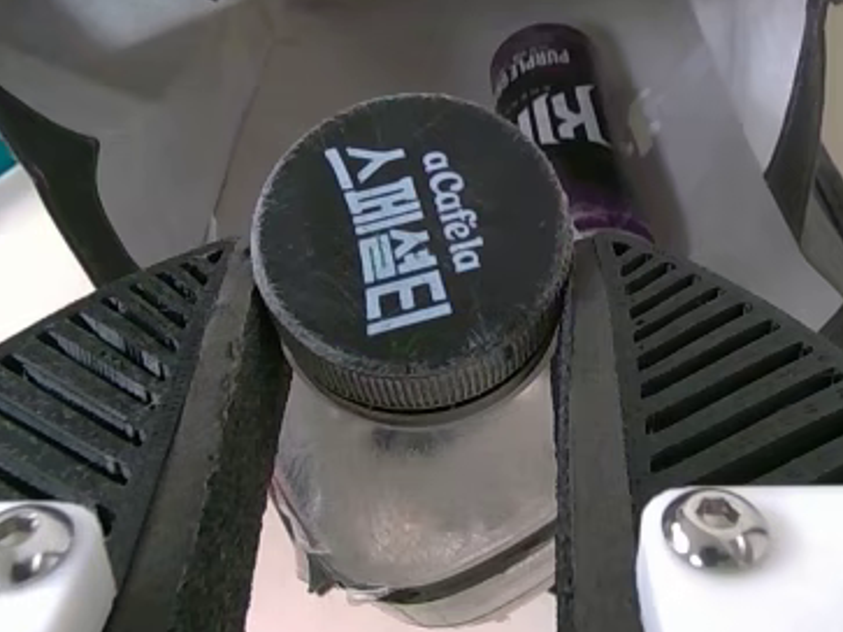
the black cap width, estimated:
0.036 m
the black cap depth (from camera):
0.107 m
